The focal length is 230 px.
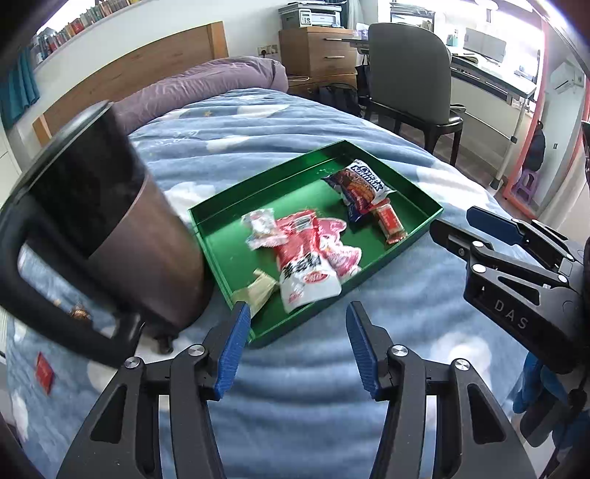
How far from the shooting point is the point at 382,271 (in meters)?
0.250

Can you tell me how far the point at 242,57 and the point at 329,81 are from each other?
0.749 metres

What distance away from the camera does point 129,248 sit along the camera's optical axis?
5.47 inches

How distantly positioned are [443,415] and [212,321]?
0.237 m

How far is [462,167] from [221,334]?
5.613 ft

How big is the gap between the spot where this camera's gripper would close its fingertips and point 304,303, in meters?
0.082

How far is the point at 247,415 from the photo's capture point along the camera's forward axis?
0.167m

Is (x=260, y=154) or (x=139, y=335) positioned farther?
(x=260, y=154)

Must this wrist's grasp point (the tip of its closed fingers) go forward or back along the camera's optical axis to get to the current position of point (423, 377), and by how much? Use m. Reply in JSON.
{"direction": "back", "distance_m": 0.072}

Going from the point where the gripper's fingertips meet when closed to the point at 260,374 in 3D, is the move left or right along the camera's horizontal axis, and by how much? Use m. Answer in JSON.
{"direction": "left", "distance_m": 0.033}

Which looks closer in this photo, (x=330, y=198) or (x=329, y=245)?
(x=329, y=245)

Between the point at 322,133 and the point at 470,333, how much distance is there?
0.461 metres

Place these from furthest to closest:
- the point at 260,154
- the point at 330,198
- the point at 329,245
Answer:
the point at 260,154 → the point at 330,198 → the point at 329,245

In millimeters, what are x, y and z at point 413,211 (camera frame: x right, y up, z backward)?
(174, 56, -302)

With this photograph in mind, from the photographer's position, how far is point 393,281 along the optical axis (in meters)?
0.240

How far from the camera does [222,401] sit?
0.174 metres

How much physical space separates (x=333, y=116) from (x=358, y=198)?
37.7 cm

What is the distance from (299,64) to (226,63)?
0.671 metres

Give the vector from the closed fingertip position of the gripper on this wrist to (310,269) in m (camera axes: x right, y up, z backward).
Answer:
(0.015, 0.014, -0.099)

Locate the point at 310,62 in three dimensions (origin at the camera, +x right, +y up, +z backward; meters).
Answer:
(0.100, 1.303, -1.183)

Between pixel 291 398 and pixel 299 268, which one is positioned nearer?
pixel 291 398

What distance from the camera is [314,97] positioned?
4.334 feet

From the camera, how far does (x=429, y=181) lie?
0.334 m

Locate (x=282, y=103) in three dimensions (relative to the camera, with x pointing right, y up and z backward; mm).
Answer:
(-46, 486, -646)

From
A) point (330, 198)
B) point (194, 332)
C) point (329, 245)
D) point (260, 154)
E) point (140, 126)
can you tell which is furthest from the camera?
point (140, 126)

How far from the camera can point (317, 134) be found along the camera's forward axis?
45.2 cm

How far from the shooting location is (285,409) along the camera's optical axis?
0.169 m
